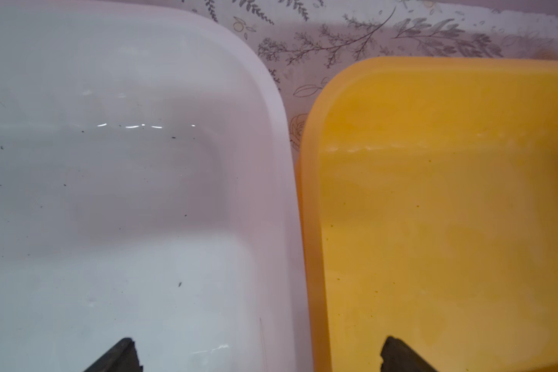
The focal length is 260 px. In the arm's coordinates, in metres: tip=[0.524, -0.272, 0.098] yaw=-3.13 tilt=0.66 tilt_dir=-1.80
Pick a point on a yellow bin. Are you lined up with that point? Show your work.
Yellow bin: pixel (470, 164)
Where the gripper would land if it went straight down: (244, 302)
Offset right in the image ≈ 0.176 m
Offset up in the image ≈ 0.094 m
Image right, in the arm's axes = (cos(yaw), sin(yaw)) = (cos(-3.13), sin(-3.13)) = (-1.000, -0.012)
Image up, in the arm's axes = (-sin(yaw), cos(yaw)) = (0.012, -1.000)
Move = offset right × image right + offset up × image up = 0.176 × (-1.000, -0.012) + 0.094 × (0.012, -1.000) = (-0.175, -0.096) m
Target = tip + move = (0.524, -0.272) + (-0.175, -0.096) = (0.349, -0.368) m
Length of the move = √((-0.175)² + (-0.096)²) = 0.200 m
Lined up (within 0.02 m)? 0.200 ≥ 0.02, so no
